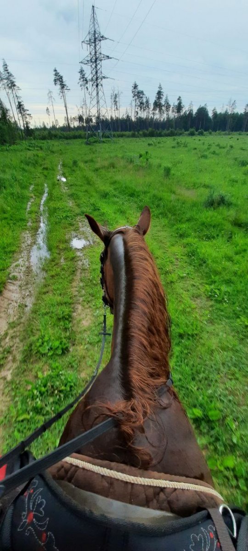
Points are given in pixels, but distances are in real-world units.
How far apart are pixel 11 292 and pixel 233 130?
83175 millimetres

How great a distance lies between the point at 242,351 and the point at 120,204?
623cm

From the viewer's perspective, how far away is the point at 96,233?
6.68 ft

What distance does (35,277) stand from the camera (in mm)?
4906

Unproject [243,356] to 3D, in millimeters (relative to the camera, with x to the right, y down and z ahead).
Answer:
(1544, 1046, 3229)

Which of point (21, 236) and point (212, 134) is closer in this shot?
point (21, 236)

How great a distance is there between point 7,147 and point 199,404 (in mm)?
31621

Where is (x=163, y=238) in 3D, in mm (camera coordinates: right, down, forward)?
(993, -936, 6254)

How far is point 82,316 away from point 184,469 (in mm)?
3063

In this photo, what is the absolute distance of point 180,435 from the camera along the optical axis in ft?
3.80

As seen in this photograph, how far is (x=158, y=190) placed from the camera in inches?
368

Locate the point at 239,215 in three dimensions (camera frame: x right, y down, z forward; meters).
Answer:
(3.07, -1.60, 6.68)

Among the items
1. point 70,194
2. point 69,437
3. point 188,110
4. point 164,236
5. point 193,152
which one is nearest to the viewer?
point 69,437

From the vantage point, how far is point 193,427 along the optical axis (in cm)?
248

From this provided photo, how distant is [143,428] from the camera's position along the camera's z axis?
1012mm

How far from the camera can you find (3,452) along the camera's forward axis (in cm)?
235

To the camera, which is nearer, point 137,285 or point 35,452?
point 137,285

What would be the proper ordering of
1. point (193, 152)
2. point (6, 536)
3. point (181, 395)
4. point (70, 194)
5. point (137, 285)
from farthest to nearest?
1. point (193, 152)
2. point (70, 194)
3. point (181, 395)
4. point (137, 285)
5. point (6, 536)

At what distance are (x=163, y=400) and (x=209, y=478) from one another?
446mm

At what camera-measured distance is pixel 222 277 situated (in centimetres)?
467

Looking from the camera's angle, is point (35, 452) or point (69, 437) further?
point (35, 452)

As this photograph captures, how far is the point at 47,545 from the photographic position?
741 mm

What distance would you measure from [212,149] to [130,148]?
25.8 feet
